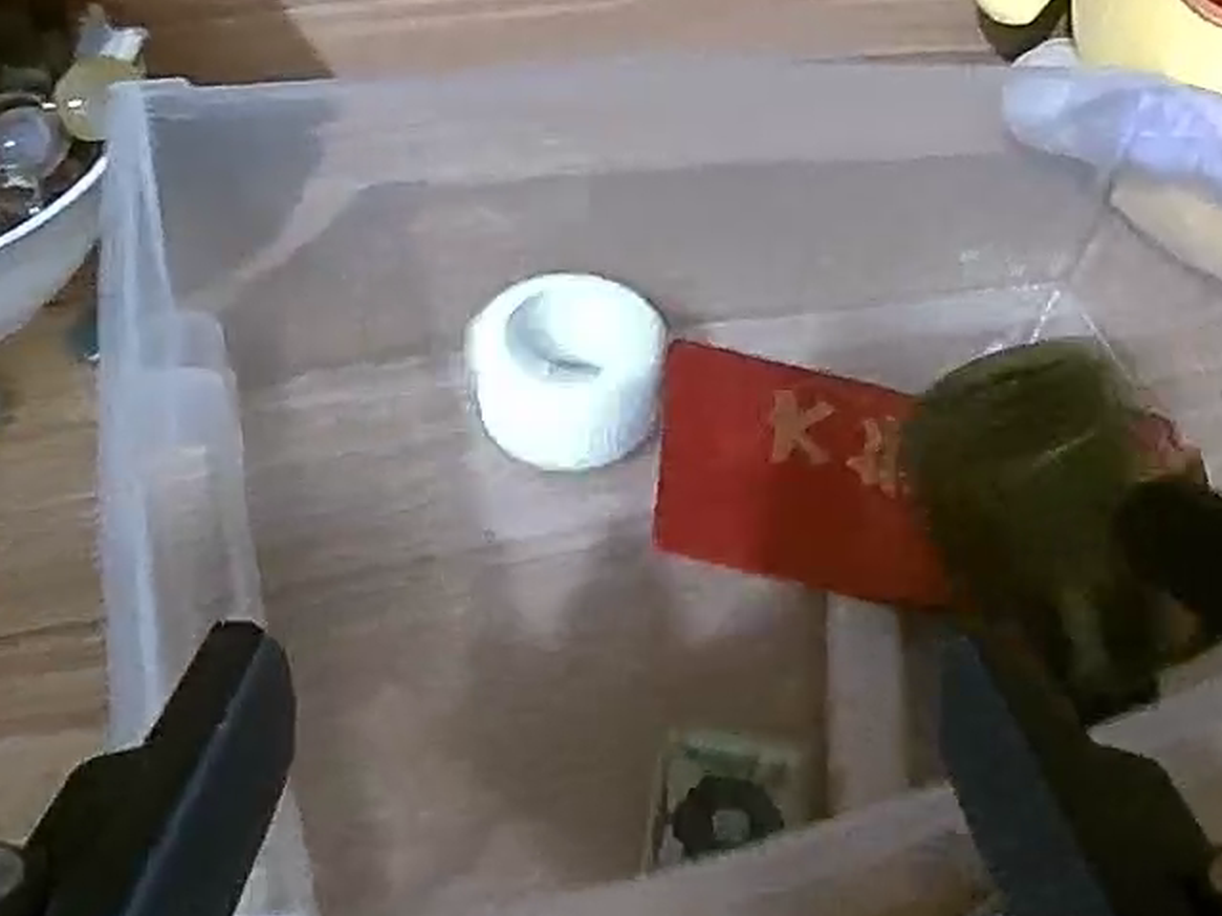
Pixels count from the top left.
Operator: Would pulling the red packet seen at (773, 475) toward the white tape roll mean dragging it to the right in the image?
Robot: no
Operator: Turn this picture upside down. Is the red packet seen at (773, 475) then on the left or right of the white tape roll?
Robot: left
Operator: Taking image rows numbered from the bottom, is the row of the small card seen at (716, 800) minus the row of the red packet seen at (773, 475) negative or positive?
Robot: negative
